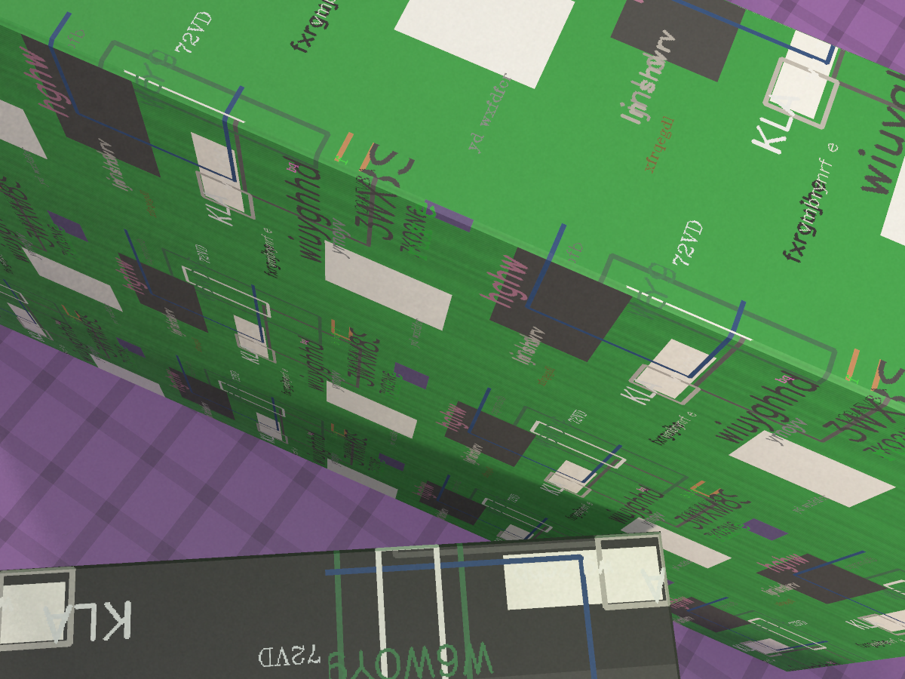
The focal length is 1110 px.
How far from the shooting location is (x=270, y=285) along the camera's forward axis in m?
0.211

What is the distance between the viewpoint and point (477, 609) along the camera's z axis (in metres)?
0.238

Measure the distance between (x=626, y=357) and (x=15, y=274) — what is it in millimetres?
175

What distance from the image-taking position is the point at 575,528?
0.926 ft

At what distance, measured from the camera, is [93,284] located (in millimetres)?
261

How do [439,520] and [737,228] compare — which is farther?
[439,520]

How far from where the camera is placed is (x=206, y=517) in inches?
13.04

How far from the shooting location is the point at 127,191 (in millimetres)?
197

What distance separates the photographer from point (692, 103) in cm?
16.5

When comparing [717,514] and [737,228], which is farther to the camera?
[717,514]

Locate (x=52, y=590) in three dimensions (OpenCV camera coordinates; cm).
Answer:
(-8.3, 5.2, 23.0)

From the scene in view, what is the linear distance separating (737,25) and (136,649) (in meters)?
0.166

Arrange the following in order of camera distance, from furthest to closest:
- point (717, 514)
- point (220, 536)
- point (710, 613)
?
point (220, 536) → point (710, 613) → point (717, 514)

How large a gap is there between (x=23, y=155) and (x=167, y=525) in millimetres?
155

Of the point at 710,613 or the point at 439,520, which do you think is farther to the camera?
the point at 439,520

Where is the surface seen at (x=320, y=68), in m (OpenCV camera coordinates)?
(-0.019, -0.039, 0.161)

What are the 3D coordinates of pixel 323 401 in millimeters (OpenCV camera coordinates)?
(-31, 15, 271)

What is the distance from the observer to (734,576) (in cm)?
26.2

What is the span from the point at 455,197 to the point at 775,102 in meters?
0.052

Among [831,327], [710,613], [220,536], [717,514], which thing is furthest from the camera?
[220,536]

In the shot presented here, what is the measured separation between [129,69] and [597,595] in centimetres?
14.8

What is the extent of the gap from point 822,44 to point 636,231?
0.149ft

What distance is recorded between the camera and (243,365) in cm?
27.1
